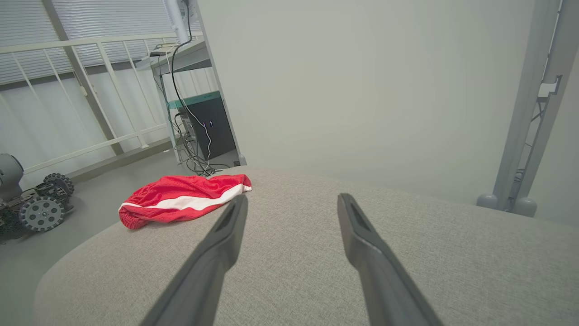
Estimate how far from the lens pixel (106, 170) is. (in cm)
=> 182.5
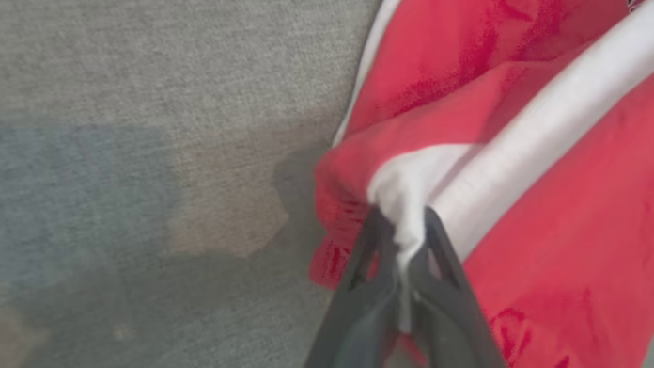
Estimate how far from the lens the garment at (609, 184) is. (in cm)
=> 11.3
